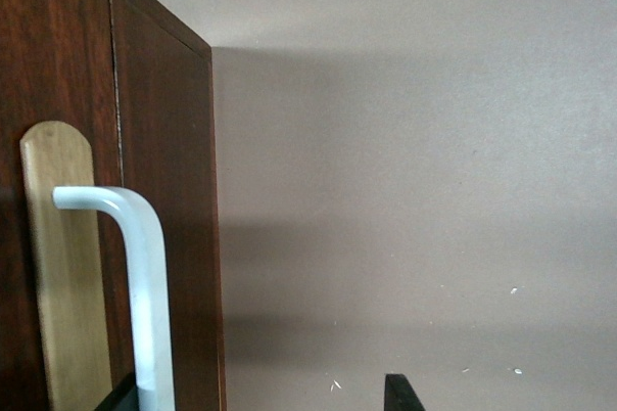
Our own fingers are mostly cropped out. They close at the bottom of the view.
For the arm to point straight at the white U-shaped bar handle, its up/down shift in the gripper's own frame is seventy-four millimetres up.
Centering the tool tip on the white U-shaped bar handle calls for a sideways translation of thirty-nine millimetres left.
